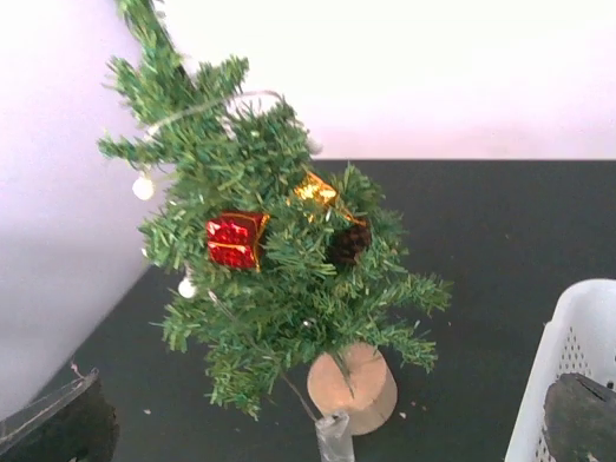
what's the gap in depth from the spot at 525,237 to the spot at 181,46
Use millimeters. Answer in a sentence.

The front-to-back separation from the spot at 525,237 back to the spot at 181,46 is 328 mm.

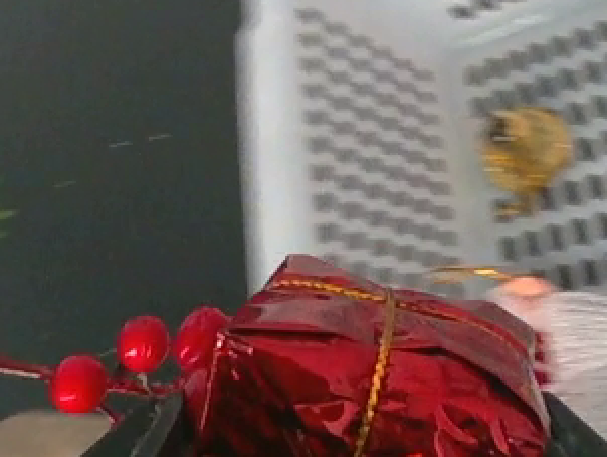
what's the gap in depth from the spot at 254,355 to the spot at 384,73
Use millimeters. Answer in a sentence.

The front-to-back separation from the spot at 254,355 back to the spot at 384,73 is 221 mm.

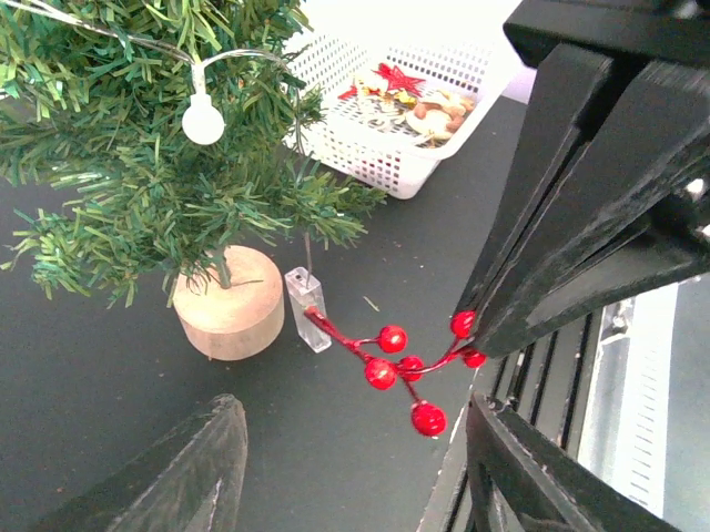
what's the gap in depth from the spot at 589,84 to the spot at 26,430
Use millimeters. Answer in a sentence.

The front-to-back separation from the spot at 589,84 back to the spot at 26,430 is 240 mm.

